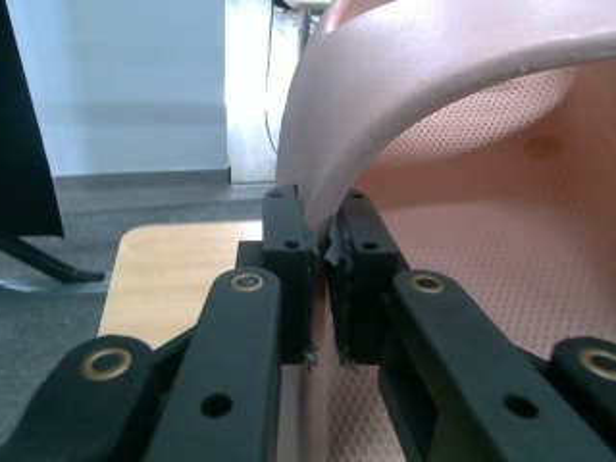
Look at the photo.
How much distance lies between point (20, 72) and point (187, 18), point to point, in centimeters?
Answer: Roughly 64.5 centimeters.
What distance is point (20, 72) from the camera at, in centimeters?
Answer: Estimated at 85.6 centimeters.
how far apart point (461, 141) and point (12, 89)
Give it in centimeters.
Answer: Close to 102.0 centimeters.
Estimate depth: point (187, 18). Give it in centimeters.
Answer: Looks like 134.4 centimeters.
Can you tell if point (459, 197) is more than 9.9 centimeters away from the camera? Answer yes or no.
Answer: Yes.
Estimate the extra distance from the camera to point (166, 149) compared with point (461, 141). Give it in centimeters.
Answer: It's 136.6 centimeters deeper.
